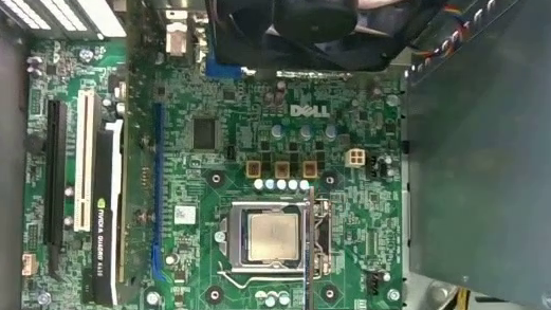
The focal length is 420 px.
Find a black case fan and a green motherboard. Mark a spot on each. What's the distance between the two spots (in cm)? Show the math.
Black case fan: pixel (309, 7), depth: about 17.0 cm
Green motherboard: pixel (215, 171), depth: about 27.4 cm
Gap across the image: about 8.0 cm
Depth gap = 27.4 - 17.0 = 10.4 cm
Total distance = sqrt(gap across the image^2 + depth gap^2) = sqrt(8.0^2 + 10.4^2) = 13.1 cm
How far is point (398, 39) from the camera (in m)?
0.204
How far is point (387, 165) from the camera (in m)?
0.284
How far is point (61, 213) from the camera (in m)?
0.257
